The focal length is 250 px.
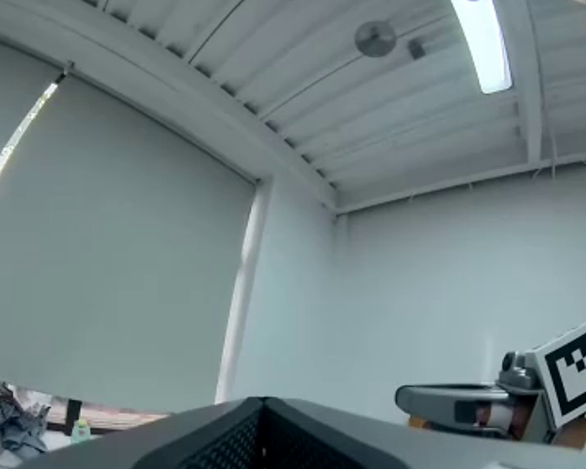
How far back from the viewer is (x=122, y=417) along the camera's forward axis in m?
1.153

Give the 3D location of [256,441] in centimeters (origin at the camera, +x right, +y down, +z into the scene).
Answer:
(-1.3, 8.8, 8.2)

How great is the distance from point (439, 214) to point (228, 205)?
1890mm

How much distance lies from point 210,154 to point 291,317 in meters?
1.502

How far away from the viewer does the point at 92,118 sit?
4.218 feet

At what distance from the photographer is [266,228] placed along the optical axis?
1978 millimetres

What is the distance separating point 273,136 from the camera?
213.6cm

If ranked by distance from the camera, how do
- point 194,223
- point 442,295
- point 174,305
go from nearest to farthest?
point 174,305 → point 194,223 → point 442,295

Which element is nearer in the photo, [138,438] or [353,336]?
[138,438]

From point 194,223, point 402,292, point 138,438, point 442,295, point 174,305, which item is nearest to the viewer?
point 138,438

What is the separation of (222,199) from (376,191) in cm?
155.4

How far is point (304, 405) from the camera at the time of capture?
0.090 m

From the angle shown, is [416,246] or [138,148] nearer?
[138,148]

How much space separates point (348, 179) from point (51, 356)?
2.830 metres

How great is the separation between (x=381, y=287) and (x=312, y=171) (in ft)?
4.302

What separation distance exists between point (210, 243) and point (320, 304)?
3.938 feet

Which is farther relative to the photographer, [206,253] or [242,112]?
[242,112]

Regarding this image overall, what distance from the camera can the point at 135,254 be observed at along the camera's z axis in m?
1.334

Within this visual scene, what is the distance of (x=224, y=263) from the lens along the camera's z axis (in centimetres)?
180.7

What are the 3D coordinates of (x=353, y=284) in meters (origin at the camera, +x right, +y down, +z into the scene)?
(0.606, 0.483, 2.396)

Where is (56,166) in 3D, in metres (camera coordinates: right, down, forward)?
(-1.347, -0.461, 1.075)

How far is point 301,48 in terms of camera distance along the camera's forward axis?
1524 mm

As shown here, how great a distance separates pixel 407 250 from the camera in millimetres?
2245
